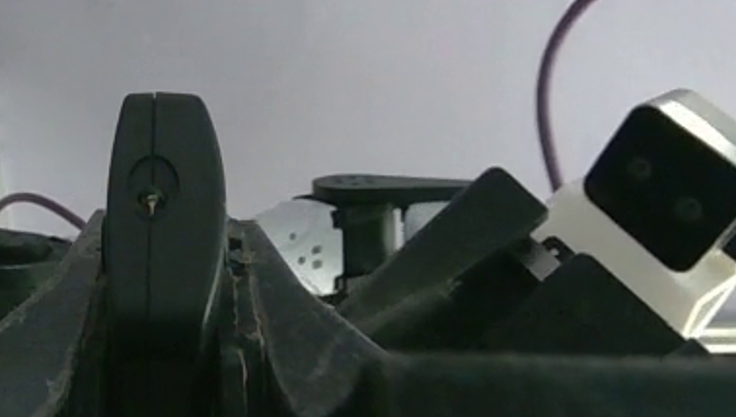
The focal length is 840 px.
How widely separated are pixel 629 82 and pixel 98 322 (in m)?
0.81

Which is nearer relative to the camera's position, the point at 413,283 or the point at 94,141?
the point at 413,283

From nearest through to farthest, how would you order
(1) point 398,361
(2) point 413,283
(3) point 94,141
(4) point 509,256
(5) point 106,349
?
(1) point 398,361, (5) point 106,349, (2) point 413,283, (4) point 509,256, (3) point 94,141

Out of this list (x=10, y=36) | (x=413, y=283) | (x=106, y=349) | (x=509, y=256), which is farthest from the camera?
(x=10, y=36)

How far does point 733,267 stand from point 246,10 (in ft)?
1.80

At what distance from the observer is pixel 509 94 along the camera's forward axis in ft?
2.72

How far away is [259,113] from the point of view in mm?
798

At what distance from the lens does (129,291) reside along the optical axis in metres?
0.09

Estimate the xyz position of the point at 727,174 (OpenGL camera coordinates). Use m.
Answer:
(0.101, 0.011, -0.268)

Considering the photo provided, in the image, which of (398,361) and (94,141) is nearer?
(398,361)

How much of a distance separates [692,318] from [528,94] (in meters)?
0.56

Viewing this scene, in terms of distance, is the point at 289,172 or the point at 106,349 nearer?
the point at 106,349

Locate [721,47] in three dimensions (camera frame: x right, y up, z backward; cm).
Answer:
(31.7, 15.1, -83.9)

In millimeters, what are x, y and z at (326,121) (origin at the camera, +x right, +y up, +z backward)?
(-43, 83, -813)

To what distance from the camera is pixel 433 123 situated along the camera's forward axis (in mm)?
832

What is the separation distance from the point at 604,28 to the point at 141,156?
77.2 cm

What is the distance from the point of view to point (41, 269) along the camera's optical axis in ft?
1.52

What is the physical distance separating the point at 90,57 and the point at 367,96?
264 millimetres

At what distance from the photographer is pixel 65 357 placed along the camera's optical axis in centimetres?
7.9

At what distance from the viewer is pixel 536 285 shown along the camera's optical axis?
27.6 centimetres

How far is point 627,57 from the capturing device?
82.9cm

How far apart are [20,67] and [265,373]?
29.38 inches

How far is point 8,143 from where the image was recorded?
2.531 ft
